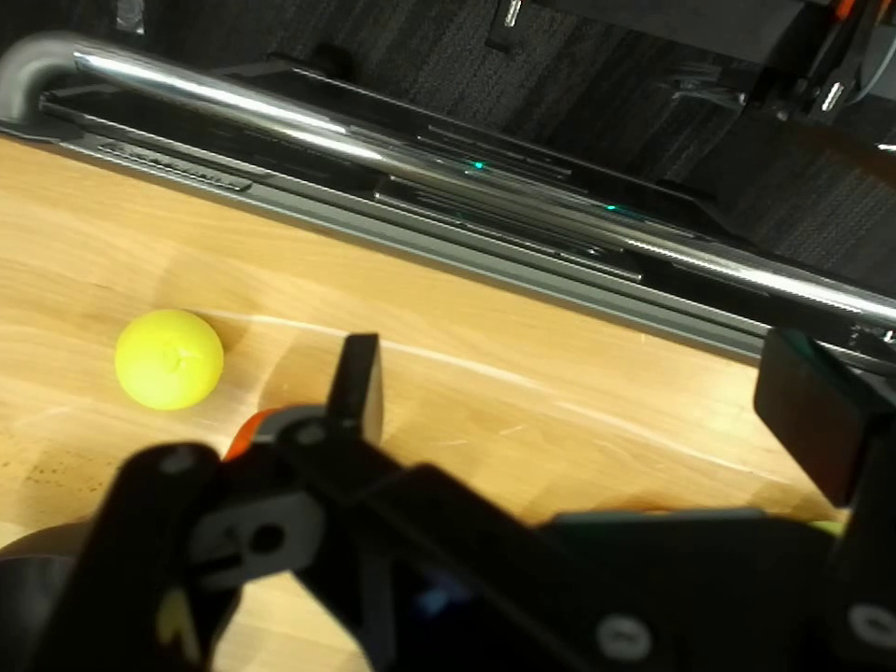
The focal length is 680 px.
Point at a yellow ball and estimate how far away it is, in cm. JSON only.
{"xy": [168, 360], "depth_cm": 38.6}
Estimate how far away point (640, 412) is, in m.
0.447
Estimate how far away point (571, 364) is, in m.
0.436
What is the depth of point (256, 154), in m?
0.447
